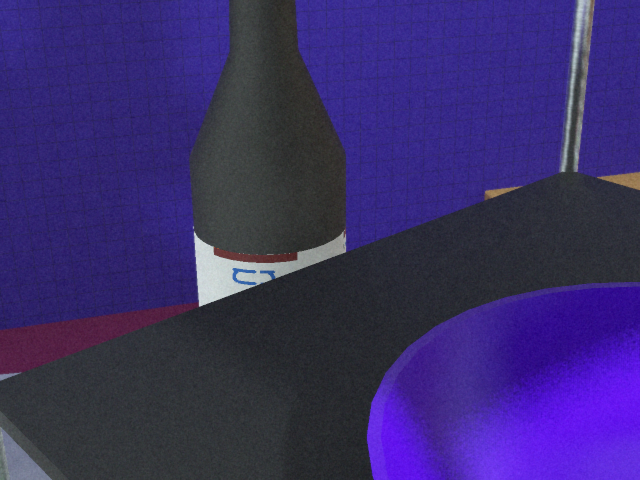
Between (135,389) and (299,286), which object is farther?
(299,286)

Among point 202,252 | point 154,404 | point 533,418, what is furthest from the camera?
point 202,252

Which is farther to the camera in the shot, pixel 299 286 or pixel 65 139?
pixel 65 139

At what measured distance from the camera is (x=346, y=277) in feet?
1.12

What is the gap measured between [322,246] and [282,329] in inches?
5.68

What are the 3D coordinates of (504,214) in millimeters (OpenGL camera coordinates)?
(77, 11, -397)

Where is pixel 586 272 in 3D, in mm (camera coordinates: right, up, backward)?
(97, -12, -344)

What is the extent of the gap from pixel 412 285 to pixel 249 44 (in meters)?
0.15

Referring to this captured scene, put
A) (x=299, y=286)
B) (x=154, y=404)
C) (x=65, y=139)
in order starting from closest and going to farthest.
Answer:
(x=154, y=404) → (x=299, y=286) → (x=65, y=139)

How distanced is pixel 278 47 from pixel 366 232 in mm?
2459

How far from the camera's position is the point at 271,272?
0.44 meters

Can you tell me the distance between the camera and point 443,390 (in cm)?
23.7

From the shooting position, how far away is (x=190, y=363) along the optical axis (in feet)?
0.95

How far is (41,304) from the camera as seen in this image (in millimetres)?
2668

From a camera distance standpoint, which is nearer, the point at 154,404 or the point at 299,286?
the point at 154,404

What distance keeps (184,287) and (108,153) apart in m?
0.47

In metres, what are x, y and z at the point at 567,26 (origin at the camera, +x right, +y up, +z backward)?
(0.733, 0.633, -2.807)

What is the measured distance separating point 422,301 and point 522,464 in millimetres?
100

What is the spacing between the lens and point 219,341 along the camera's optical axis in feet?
0.99

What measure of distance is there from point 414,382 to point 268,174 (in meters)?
0.21

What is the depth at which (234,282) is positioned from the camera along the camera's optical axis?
0.45m

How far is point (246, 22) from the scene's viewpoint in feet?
1.38

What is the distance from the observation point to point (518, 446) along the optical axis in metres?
0.24
